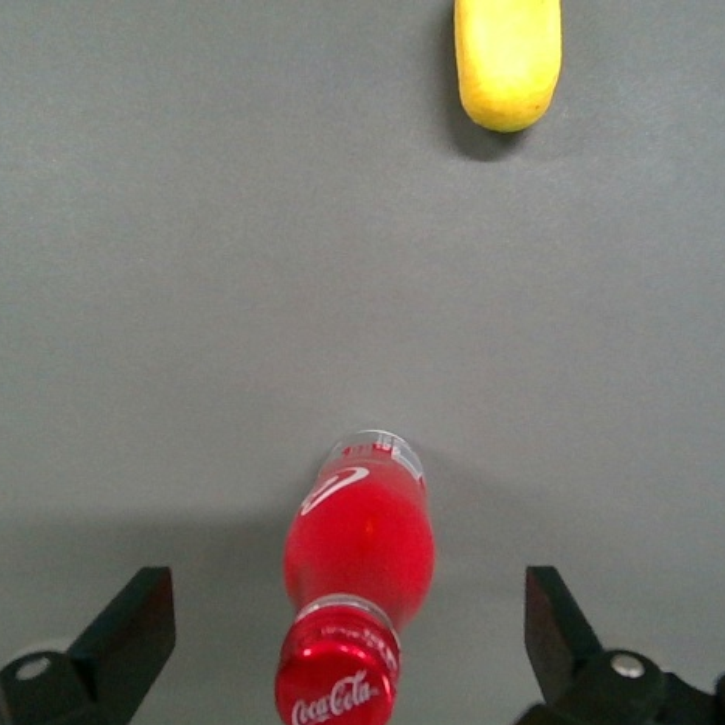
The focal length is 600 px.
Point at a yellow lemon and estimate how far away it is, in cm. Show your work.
Location: (508, 39)
Edge pixels: (457, 65), (559, 65)
Size in the image = 559 − 457 = 102 px
True size ≈ 4.4 cm
Distance from the camera = focal length × true size / size in the image = 600 × 4.4 / 102 = 25.9 cm
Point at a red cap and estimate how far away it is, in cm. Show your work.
Location: (339, 659)
Edge pixels: (278, 670), (398, 670)
Size in the image = 398 − 278 = 120 px
True size ≈ 2.6 cm
Distance from the camera = focal length × true size / size in the image = 600 × 2.6 / 120 = 13.0 cm
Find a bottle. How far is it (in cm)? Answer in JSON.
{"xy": [360, 544], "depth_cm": 17.8}
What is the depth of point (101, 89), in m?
0.300
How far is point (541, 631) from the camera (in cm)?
12.2
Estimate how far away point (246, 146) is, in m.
0.303
